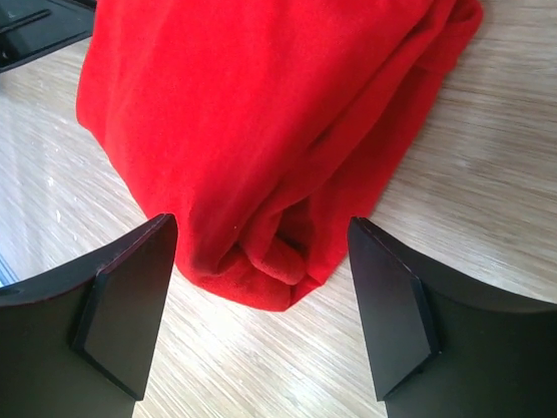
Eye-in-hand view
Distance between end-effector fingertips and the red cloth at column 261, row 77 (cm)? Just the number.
5.6
